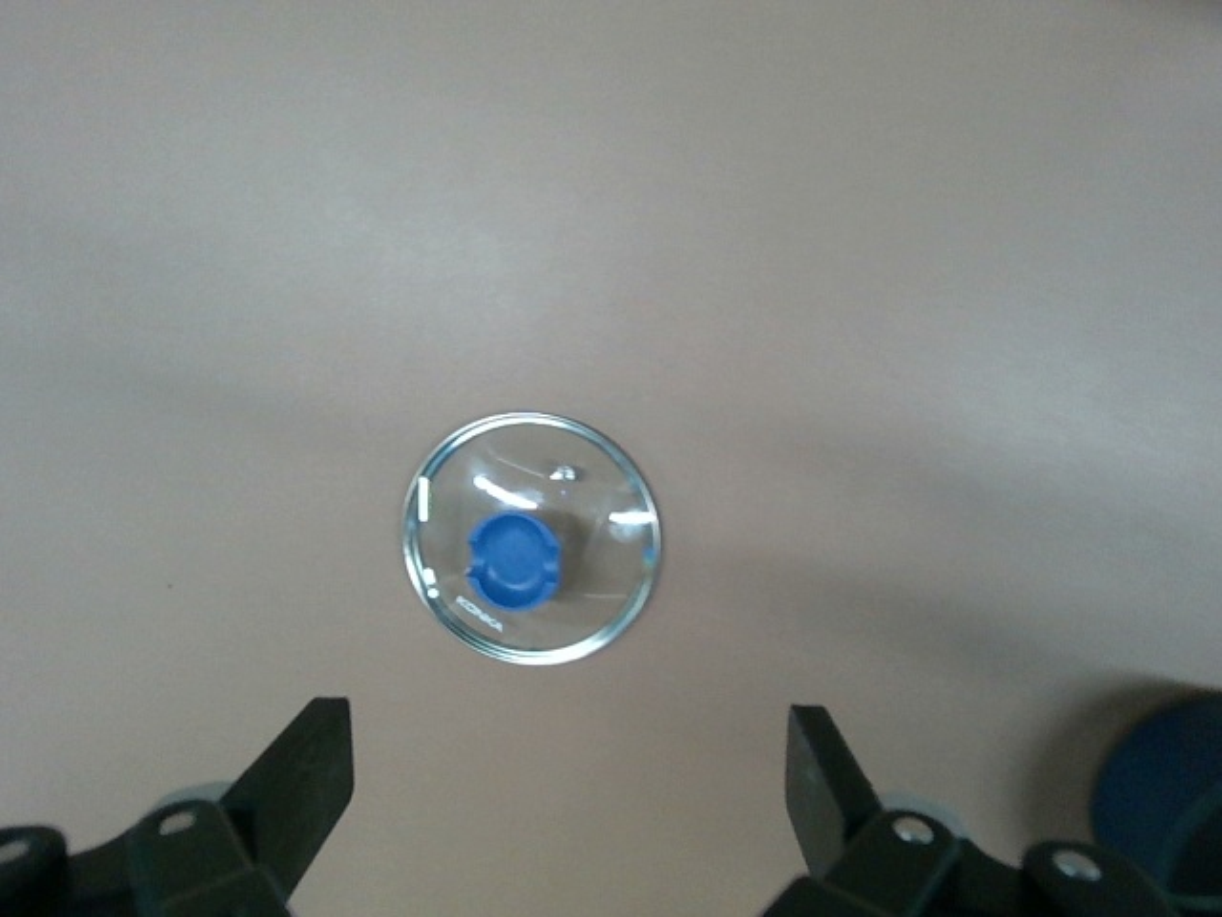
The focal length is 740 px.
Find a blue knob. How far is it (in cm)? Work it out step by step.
Location: (516, 549)
Endpoints: (510, 610), (516, 513)
Size in pixels = sqrt((516 - 510)^2 + (610 - 513)^2) = 97 px
True size: about 6.1 cm
Depth = focal length * true size / size in pixels = 740 * 6.1 / 97 = 46.5 cm
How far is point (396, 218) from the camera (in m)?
0.475
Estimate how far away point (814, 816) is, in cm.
13.1
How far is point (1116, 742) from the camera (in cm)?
48.8
